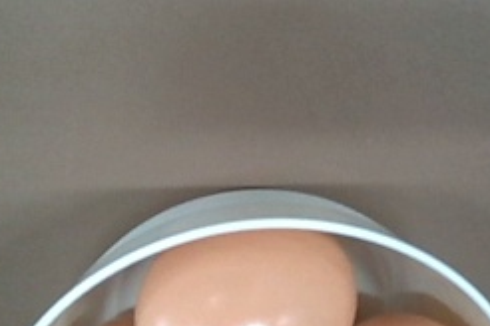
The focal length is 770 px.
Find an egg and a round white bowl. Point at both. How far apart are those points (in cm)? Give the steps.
Egg: pixel (244, 315), depth ≈ 14.9 cm
Round white bowl: pixel (397, 275), depth ≈ 19.6 cm
Difference in the image plane ≈ 3.4 cm
Depth difference = 19.6 − 14.9 = 4.7 cm
Total distance = √(difference in the image plane² + depth difference²) = √(3.4² + 4.7²) = 5.8 cm
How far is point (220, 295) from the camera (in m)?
0.15
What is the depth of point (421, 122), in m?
0.19
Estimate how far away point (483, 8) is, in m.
0.18
